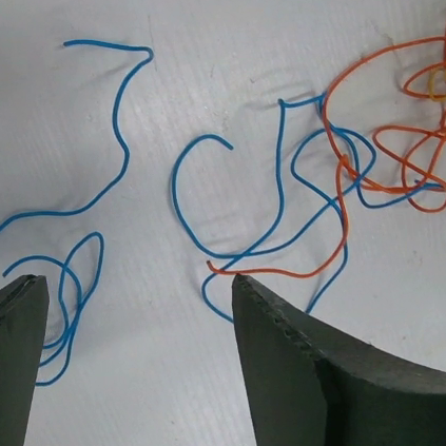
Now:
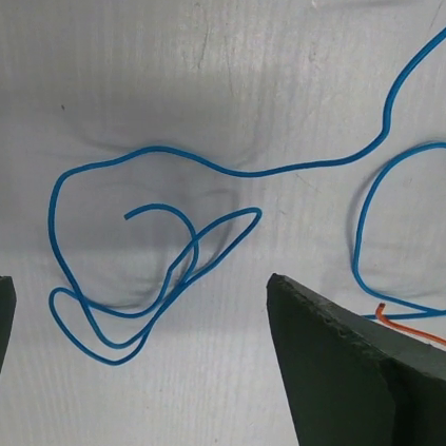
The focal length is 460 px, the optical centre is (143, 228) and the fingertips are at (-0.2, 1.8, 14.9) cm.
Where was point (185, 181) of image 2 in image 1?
[45, 232]
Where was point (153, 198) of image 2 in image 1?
[23, 254]
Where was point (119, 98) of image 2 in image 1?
out of view
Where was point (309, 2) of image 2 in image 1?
[71, 86]
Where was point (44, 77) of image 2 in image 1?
out of view
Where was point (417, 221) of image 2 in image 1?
[222, 195]
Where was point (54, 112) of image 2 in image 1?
out of view
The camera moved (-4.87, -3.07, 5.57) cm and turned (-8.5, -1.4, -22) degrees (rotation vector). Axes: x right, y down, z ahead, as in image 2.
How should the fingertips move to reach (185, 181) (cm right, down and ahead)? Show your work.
In image 1: (45, 232)
Lens distortion: small
Corrected for the turn = (45, 232) rotated by (8.5, 1.4, 22) degrees = (74, 130)
Disparity in x = 74 − 185 = -111 px
Pixels from centre = 74 − 143 = -69 px
Depth = (focal length × move right − pixels from centre × move ahead) ÷ disparity = (460 × (-4.87) − (-69) × 5.57) ÷ (-111) = (-2240.2 − (-384.33)) ÷ (-111) = -1855.87 ÷ (-111) = 16.7 cm
Right of the camera = (x − centre x) × depth ÷ focal length = (185 − 143) × 16.7 ÷ 460 = 1.5 cm
Down from the camera = (y − centre y) × depth ÷ focal length = (181 − 228) × 16.7 ÷ 460 = -1.7 cm
From the fingertips = (right, down, depth) − fingertips = (1.5, -1.7, 16.7) − (-0.2, 1.8, 14.9) = (1.7, -3.5, 1.8) cm
Between the fingers? no
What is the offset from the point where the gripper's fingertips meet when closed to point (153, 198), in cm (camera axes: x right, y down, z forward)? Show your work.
In image 1: (23, 254)
Lens distortion: small
Corrected for the turn = (23, 254) rotated by (8.5, 1.4, 22) degrees = (46, 142)
Disparity in x = 46 − 153 = -107 px
Pixels from centre = 46 − 143 = -97 px
Depth = (focal length × move right − pixels from centre × move ahead) ÷ disparity = (460 × (-4.87) − (-97) × 5.57) ÷ (-107) = (-2240.2 − (-540.29)) ÷ (-107) = -1699.91 ÷ (-107) = 15.9 cm
Right of the camera = (x − centre x) × depth ÷ focal length = (153 − 143) × 15.9 ÷ 460 = 0.3 cm
Down from the camera = (y − centre y) × depth ÷ focal length = (198 − 228) × 15.9 ÷ 460 = -1.0 cm
From the fingertips = (right, down, depth) − fingertips = (0.3, -1.0, 15.9) − (-0.2, 1.8, 14.9) = (0.5, -2.8, 1.0) cm
Between the fingers? no
